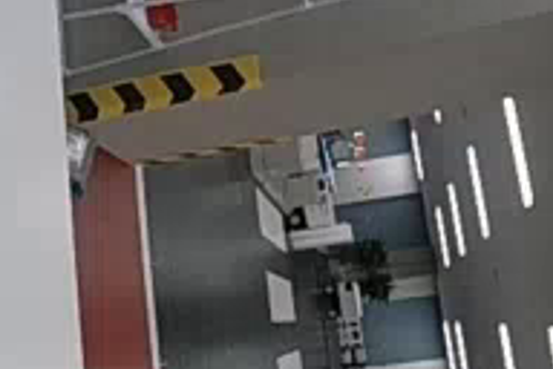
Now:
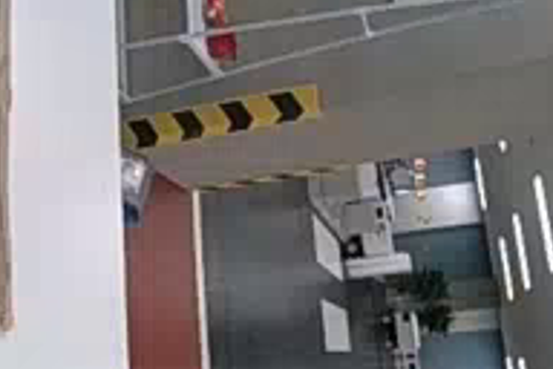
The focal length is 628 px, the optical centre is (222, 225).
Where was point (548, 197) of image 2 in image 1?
[481, 166]
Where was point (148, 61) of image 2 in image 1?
[87, 33]
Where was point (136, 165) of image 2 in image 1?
[78, 139]
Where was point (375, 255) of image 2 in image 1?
[318, 226]
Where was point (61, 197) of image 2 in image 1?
[8, 162]
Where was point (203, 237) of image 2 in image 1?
[147, 212]
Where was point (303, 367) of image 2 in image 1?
[250, 338]
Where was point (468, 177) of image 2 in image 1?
[405, 148]
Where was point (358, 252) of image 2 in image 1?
[301, 224]
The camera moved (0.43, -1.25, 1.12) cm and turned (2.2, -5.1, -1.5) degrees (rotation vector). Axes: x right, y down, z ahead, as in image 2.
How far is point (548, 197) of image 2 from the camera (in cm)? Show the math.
Match in image 1: (481, 166)
Lens distortion: small
Corrected for the turn = (481, 166) rotated by (-2.2, 5.1, 1.5) degrees = (549, 196)
Disparity in x = 549 − 548 = 1 px, too small to triangulate
Depth by eye ≈ 789.2 cm
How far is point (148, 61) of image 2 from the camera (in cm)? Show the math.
Match in image 1: (87, 33)
Lens distortion: small
Corrected for the turn = (87, 33) rotated by (-2.2, 5.1, 1.5) degrees = (150, 59)
Disparity in x = 150 − 148 = 2 px, too small to triangulate
Depth by eye ≈ 243.5 cm
